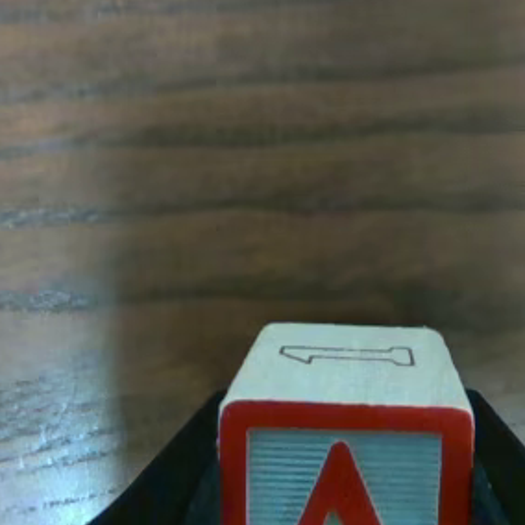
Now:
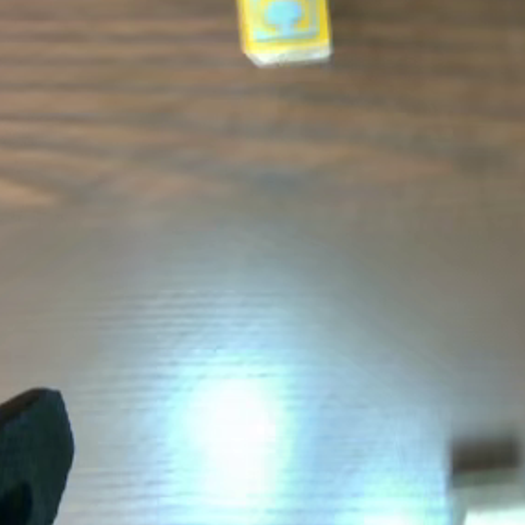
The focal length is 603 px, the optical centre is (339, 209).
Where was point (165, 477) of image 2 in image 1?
out of view
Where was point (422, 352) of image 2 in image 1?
out of view
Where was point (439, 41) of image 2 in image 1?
out of view
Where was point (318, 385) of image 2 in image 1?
out of view
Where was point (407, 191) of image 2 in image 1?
out of view
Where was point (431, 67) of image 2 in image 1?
out of view
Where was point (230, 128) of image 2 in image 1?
out of view
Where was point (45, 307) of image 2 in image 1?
out of view
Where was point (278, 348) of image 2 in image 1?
out of view
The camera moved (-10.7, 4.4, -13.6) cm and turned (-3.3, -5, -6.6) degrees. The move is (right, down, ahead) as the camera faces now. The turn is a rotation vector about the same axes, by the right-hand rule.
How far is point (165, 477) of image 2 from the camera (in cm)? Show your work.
Match in image 1: out of view, so can't triangulate
Estimated depth ~ 25.8 cm
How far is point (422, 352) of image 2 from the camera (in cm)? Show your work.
Match in image 1: out of view, so can't triangulate
Estimated depth ~ 25.1 cm
